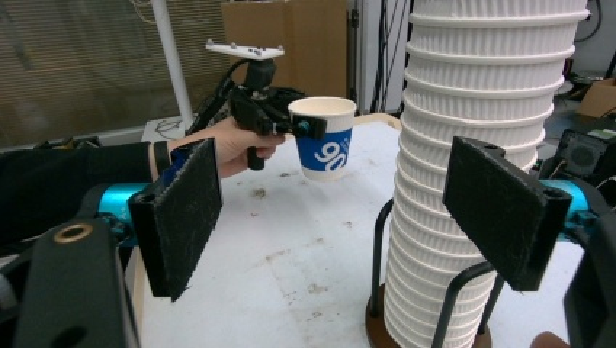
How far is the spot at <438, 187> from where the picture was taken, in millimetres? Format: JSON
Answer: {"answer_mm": 178}
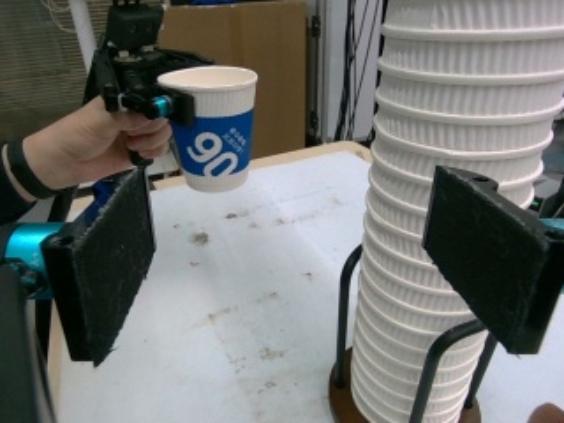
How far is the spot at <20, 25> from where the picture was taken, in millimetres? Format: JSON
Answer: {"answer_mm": 1870}
